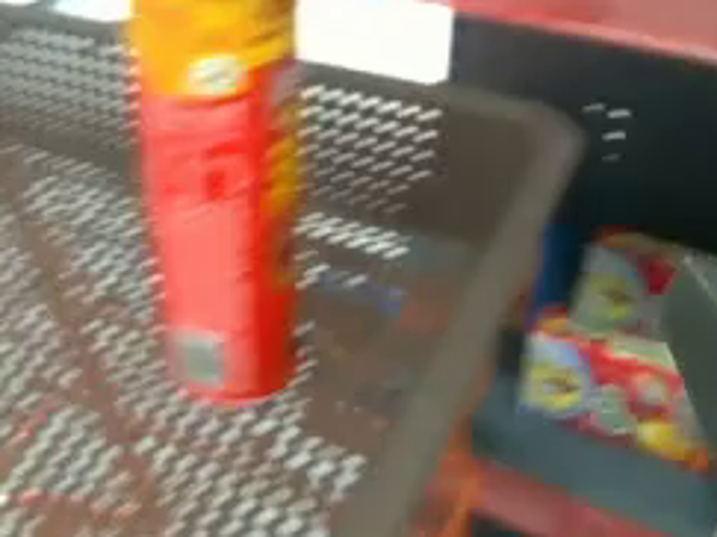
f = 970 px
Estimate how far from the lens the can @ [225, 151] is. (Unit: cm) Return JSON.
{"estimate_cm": 33.2}
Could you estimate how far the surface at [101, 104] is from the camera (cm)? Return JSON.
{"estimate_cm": 55.6}
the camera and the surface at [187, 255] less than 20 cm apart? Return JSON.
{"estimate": false}
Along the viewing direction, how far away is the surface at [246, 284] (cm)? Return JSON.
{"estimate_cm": 37.8}
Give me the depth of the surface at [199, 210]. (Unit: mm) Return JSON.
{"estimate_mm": 351}
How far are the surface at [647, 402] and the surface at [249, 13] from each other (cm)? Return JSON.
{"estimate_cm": 53.2}
